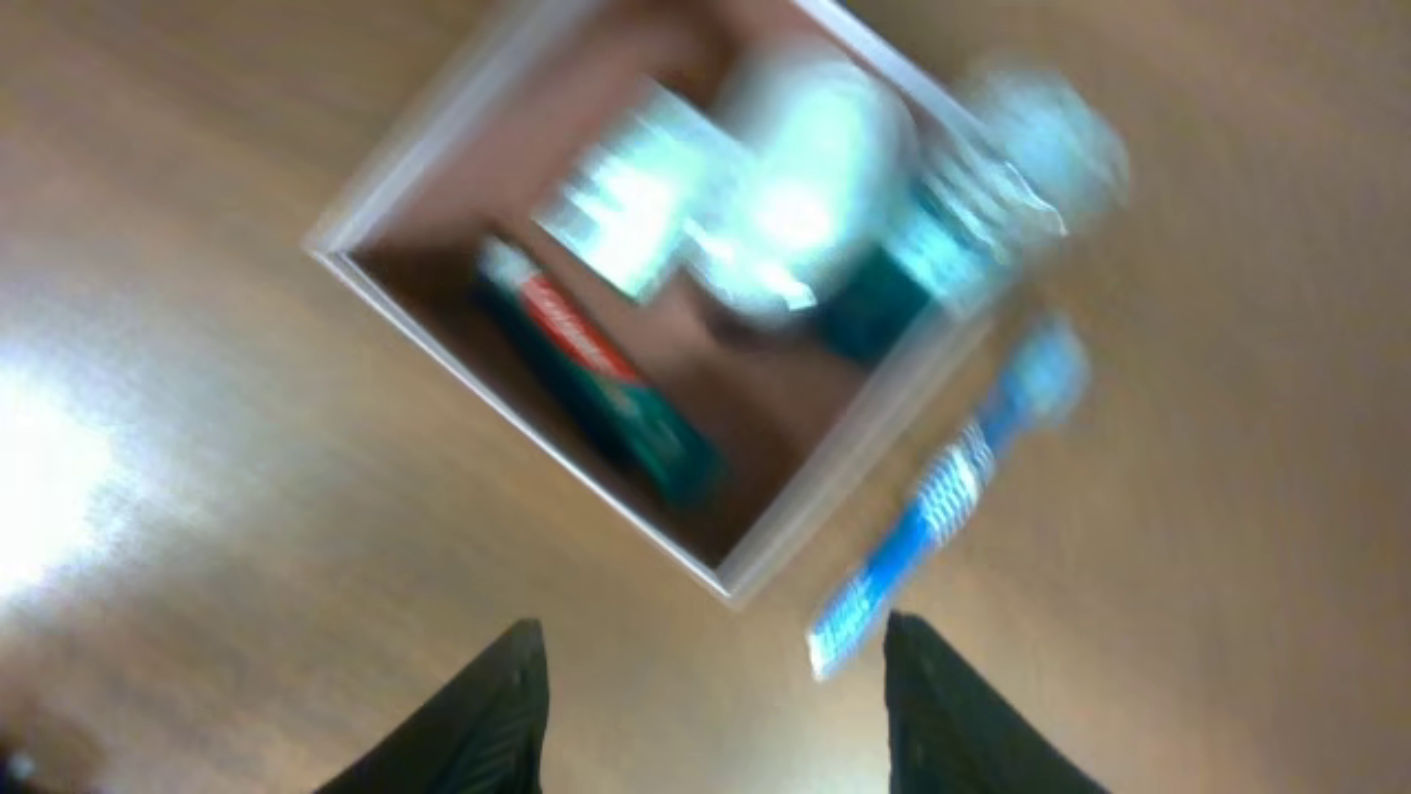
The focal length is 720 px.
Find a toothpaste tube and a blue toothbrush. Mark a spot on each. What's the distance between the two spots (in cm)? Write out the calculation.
Toothpaste tube: pixel (620, 409), depth ≈ 32.4 cm
Blue toothbrush: pixel (1041, 384), depth ≈ 34.3 cm
Gap in the image plane ≈ 20.1 cm
Depth gap = 34.3 - 32.4 = 1.9 cm
Straight-line distance = sqrt(gap in the image plane^2 + depth gap^2) = sqrt(20.1^2 + 1.9^2) = 20.2 cm
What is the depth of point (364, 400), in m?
0.342
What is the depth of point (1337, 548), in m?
0.339
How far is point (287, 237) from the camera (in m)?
0.347
